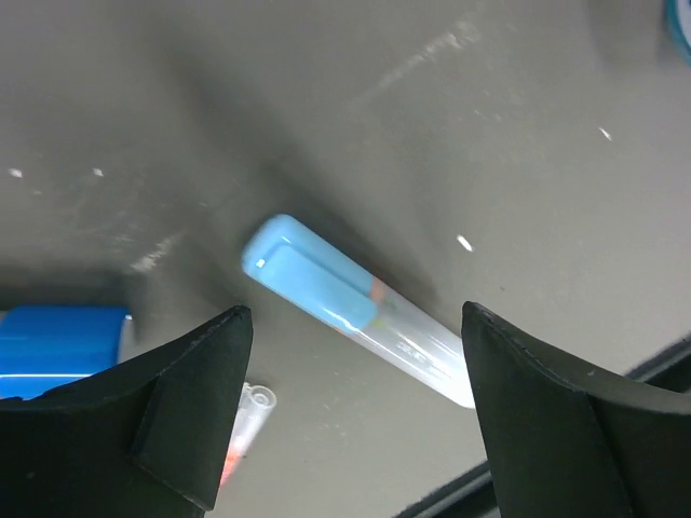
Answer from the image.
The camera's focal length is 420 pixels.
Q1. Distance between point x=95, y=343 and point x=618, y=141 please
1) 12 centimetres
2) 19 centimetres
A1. 2

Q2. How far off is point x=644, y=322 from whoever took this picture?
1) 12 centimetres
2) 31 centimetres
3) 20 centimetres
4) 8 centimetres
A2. 3

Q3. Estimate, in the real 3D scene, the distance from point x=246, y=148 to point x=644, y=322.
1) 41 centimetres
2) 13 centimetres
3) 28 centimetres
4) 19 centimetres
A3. 4

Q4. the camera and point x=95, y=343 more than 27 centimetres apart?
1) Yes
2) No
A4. 2

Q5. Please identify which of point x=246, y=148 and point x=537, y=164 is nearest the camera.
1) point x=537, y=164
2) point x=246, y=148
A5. 2

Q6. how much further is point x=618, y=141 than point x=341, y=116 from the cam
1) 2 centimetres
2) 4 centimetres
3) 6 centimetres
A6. 1

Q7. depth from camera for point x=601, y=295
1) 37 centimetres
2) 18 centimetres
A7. 2

